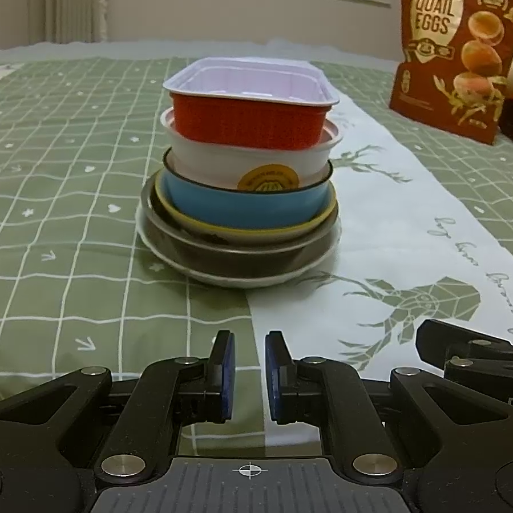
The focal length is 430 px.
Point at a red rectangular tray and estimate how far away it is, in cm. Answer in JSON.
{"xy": [247, 121], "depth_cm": 27.6}
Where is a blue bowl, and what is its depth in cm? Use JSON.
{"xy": [236, 203], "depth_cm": 31.1}
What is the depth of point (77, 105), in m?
0.731
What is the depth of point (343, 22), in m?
2.200
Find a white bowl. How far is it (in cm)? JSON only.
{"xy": [206, 158], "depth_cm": 29.7}
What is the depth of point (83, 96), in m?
0.786
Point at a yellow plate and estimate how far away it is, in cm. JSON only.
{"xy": [247, 235], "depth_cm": 31.7}
